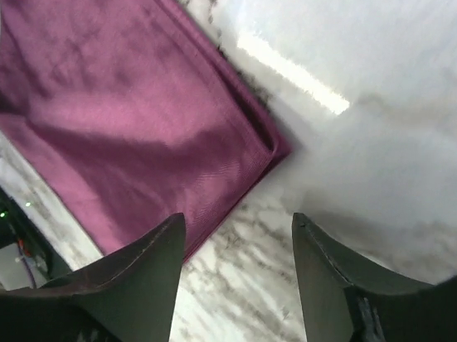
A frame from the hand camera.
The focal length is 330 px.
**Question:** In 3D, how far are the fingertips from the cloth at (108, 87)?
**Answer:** ~0.133 meters

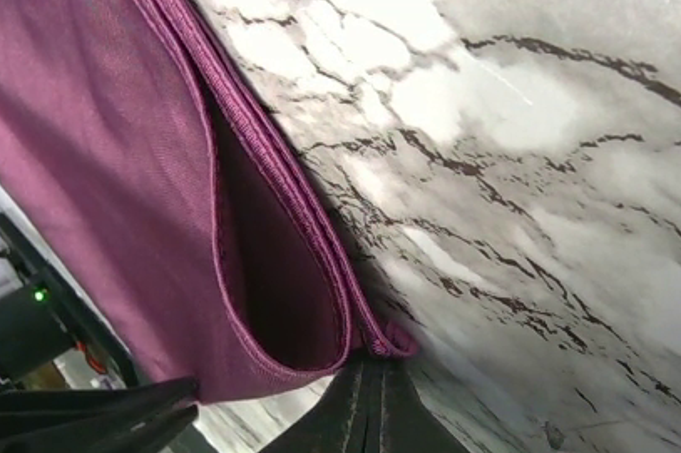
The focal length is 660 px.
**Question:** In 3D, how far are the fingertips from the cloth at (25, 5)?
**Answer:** ~0.147 meters

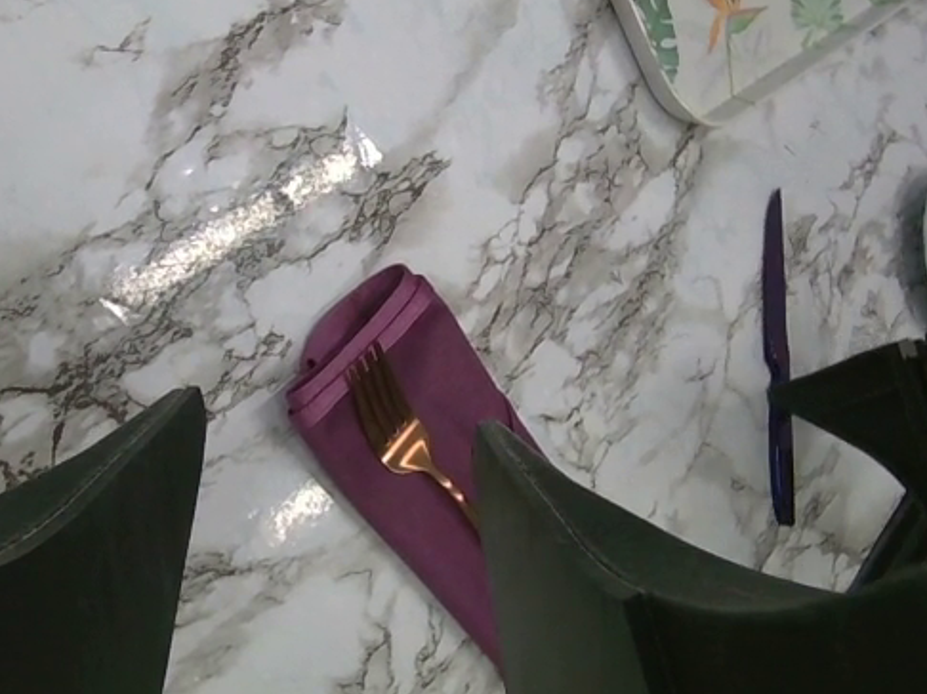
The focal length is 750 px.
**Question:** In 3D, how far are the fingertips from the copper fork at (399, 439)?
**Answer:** ~0.174 meters

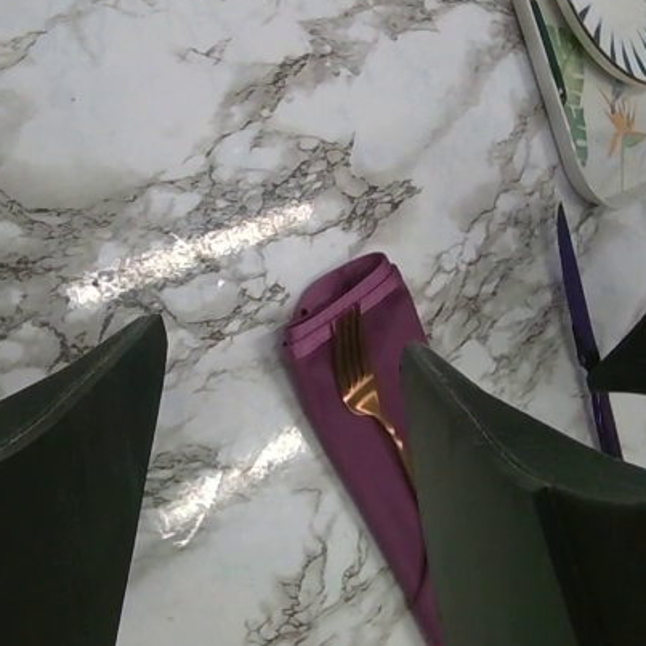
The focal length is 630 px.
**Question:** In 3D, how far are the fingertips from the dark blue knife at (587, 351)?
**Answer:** ~0.365 meters

